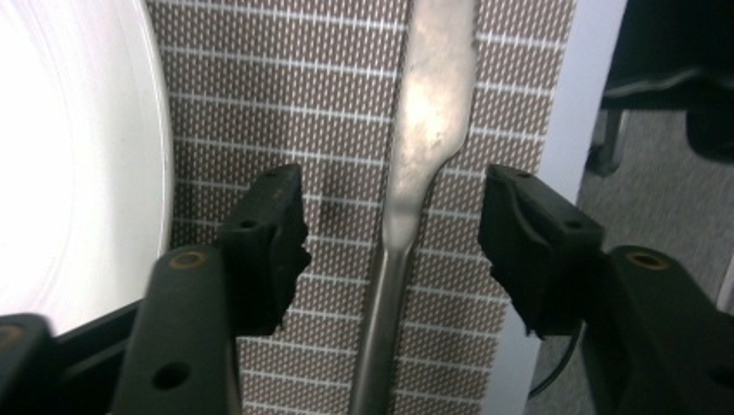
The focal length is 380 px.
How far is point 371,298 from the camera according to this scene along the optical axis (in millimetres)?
120

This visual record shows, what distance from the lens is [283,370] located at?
0.133 m

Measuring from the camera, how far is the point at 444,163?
0.364ft

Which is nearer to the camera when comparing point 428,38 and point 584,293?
point 584,293

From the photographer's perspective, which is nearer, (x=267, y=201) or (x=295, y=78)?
(x=267, y=201)

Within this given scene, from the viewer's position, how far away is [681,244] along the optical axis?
0.671 metres

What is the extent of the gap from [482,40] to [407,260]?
67 millimetres

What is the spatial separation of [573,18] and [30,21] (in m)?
0.139

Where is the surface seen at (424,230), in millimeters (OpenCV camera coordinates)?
(18, 7, 119)

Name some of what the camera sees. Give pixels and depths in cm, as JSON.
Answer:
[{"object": "metal knife", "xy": [416, 165], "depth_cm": 11.1}]

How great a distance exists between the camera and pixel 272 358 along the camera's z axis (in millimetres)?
132

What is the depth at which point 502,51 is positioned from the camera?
0.105m

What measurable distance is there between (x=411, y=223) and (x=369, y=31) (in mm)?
56

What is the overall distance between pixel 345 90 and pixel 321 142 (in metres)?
0.017

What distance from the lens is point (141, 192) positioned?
0.089m

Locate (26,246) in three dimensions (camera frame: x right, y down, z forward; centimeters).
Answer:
(-10.5, 1.2, 11.5)

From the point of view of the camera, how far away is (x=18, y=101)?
0.104m
